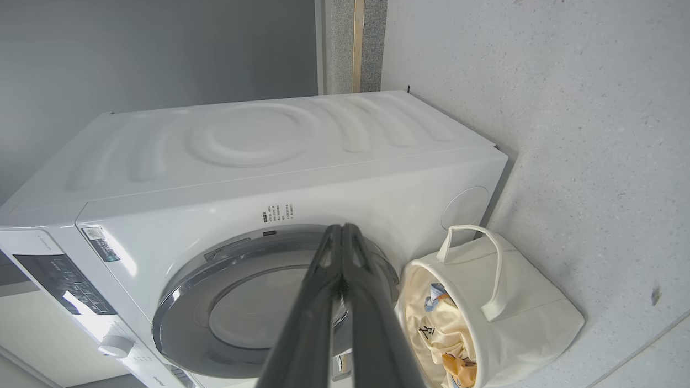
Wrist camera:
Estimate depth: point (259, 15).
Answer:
96.9 cm.
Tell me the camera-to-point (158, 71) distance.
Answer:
95.5 cm.
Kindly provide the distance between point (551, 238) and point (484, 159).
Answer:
18.1 cm.
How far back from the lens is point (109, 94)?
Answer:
93.7 cm.
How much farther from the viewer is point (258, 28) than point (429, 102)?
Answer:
21.8 cm.
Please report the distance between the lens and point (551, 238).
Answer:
47.5 cm.
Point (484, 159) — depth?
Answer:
49.6 cm.
